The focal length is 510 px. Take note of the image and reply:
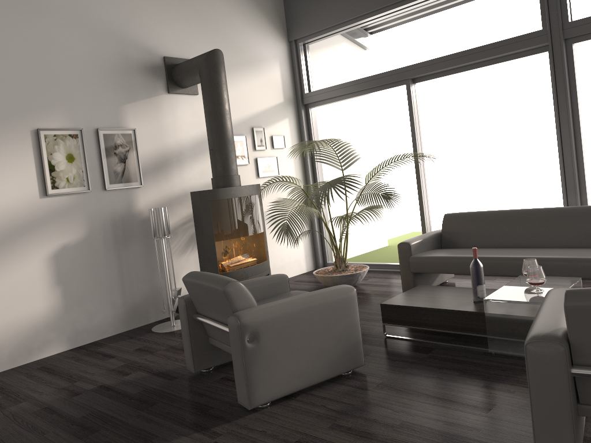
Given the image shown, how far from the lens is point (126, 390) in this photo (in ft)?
10.9

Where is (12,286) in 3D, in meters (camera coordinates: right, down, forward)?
(-2.29, 0.69, 4.14)

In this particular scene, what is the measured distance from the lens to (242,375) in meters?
2.75

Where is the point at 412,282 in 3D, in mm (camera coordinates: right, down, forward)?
(1082, 747, 4735)

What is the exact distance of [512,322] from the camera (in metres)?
3.10

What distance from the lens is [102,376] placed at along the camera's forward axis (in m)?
3.66

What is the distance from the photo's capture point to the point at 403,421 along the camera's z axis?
248 centimetres

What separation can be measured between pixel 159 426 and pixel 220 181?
270 cm

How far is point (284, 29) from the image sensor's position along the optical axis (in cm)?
677

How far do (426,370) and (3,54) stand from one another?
13.3ft

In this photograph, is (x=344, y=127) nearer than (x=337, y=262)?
No

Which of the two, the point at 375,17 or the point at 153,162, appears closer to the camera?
the point at 153,162

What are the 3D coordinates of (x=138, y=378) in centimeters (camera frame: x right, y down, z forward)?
(-108, 122, 352)

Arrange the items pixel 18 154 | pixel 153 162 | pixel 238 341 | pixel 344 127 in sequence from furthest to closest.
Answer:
1. pixel 344 127
2. pixel 153 162
3. pixel 18 154
4. pixel 238 341

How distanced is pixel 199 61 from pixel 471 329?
351cm

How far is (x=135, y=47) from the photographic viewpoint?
201 inches

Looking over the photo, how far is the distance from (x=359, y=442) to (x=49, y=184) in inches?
134

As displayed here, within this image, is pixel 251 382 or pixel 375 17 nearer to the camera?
pixel 251 382

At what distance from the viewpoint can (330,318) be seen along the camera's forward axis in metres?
3.03

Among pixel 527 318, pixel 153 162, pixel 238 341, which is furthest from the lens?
pixel 153 162

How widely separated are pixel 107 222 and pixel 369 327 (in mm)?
2579

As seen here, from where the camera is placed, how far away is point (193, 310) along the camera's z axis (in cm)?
341

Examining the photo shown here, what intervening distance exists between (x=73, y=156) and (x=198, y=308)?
6.94 ft
